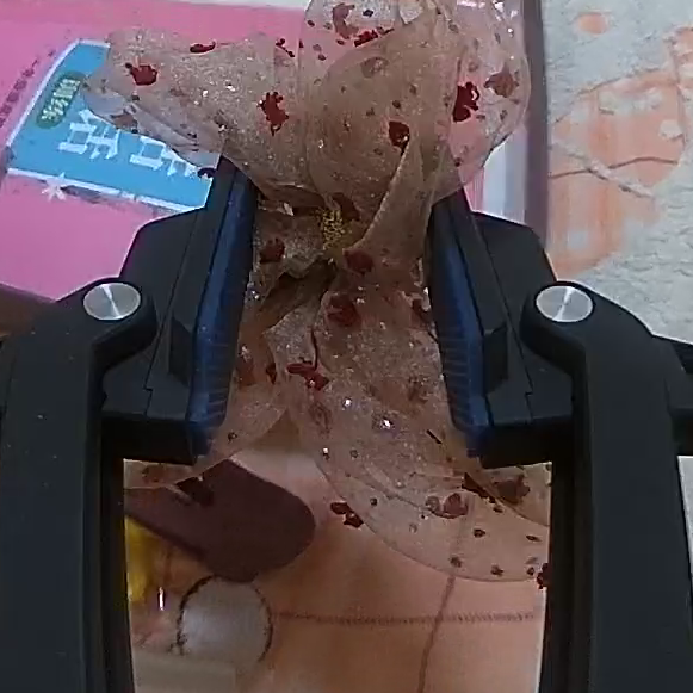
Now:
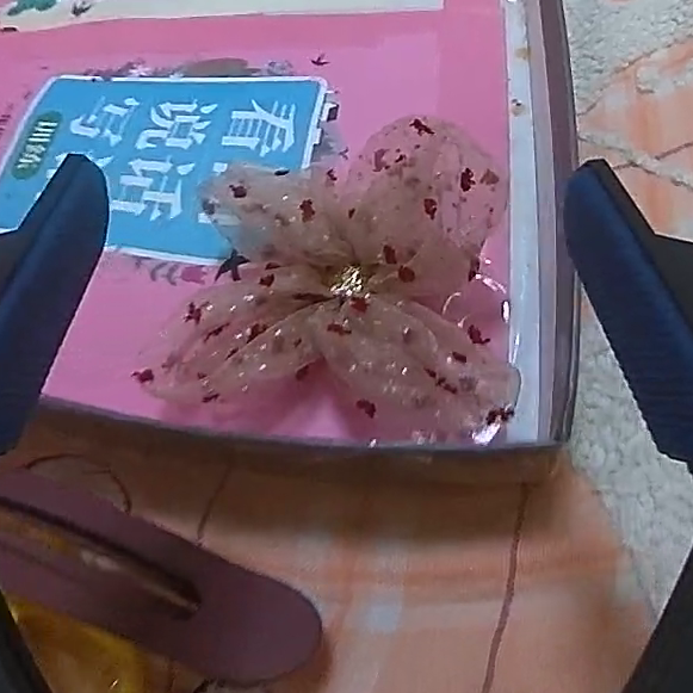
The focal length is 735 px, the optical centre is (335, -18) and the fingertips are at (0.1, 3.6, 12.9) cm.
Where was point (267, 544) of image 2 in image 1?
[262, 457]
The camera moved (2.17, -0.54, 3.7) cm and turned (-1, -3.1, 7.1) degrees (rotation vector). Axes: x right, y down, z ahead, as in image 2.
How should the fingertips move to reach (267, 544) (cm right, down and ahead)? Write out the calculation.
Match in image 1: (262, 457)
Lens distortion: too large to triangulate
Depth ≈ 14.0 cm
Right of the camera ≈ -1.7 cm
Down from the camera ≈ 13.7 cm
From the fingertips = (right, down, depth) - fingertips = (-1.7, 13.7, 14.0) - (0.1, 3.6, 12.9) = (-1.8, 10.1, 1.1) cm
Is that point where the fingertips would close? no
